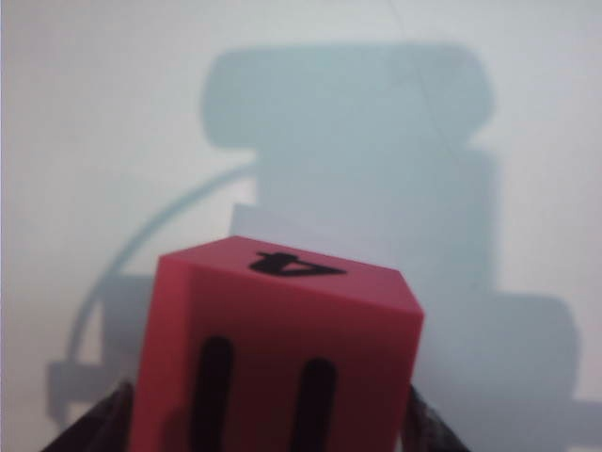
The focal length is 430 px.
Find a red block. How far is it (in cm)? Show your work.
Position in the image: (280, 347)
Edges: (146, 337), (408, 382)
Span in pixels = sqrt((408 - 146)**2 + (382 - 337)**2) = 266 px
Actual span ~ 5.1 cm
Depth = focal length * actual span / span in pixels = 430 * 5.1 / 266 = 8.2 cm
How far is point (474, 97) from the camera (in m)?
0.12
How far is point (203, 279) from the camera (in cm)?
8.2
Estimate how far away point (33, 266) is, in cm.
14.1
